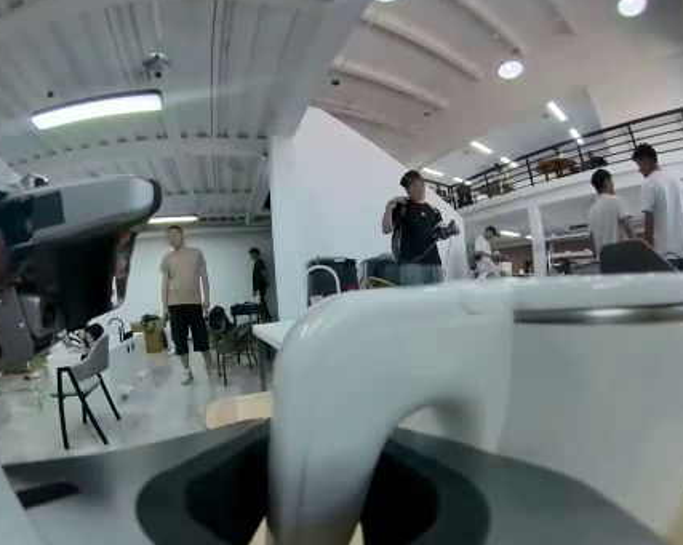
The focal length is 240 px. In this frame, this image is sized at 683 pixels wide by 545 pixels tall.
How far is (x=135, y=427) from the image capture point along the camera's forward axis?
140.8 centimetres

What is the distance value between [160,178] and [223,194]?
1.08 meters

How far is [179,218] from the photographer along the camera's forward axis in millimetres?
3738

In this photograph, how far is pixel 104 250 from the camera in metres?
0.11

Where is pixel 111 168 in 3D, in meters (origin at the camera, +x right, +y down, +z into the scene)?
(-2.918, -1.470, 2.233)

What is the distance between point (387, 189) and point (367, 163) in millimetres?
482

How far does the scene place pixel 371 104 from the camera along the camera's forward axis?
214.69 inches

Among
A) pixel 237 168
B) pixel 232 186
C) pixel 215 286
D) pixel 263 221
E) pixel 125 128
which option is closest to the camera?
pixel 125 128

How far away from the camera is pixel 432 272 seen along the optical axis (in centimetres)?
214.0

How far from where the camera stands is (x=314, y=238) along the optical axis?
8.974ft

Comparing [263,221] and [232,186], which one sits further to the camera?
[263,221]

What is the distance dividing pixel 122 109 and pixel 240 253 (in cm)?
332.0

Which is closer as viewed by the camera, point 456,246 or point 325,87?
point 456,246

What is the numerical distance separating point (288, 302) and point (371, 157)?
8.058 feet

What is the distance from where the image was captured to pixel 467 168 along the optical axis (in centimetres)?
599.8

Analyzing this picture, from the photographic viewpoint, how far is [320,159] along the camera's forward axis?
290.5 centimetres

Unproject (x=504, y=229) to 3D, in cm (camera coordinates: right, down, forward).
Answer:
(381.7, -106.8, 521.1)

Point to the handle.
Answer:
[325, 421]
